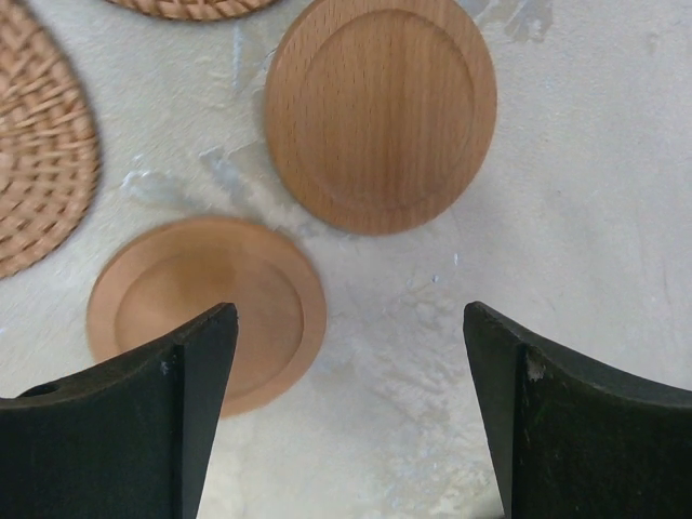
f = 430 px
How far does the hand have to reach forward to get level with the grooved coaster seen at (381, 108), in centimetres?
5.8 cm.

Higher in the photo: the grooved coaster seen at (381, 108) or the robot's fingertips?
The grooved coaster seen at (381, 108) is higher in the photo.

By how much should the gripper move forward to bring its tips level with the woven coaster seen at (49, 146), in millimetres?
The woven coaster seen at (49, 146) is 27 mm ahead.

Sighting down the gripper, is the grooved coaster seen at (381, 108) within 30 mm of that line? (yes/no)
No.

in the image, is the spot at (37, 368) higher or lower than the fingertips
In the image, the spot at (37, 368) appears lower than the fingertips.

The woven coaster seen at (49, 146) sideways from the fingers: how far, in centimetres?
9.2 cm to the left, roughly.

